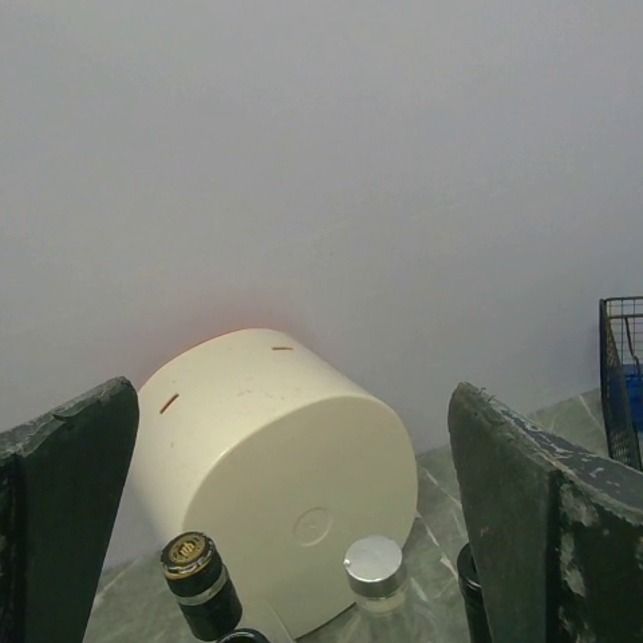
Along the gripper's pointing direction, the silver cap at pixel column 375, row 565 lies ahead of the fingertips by 0.016 m.
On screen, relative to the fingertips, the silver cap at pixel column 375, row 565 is lower.
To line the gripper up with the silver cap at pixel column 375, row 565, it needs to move 0.039 m to the right.
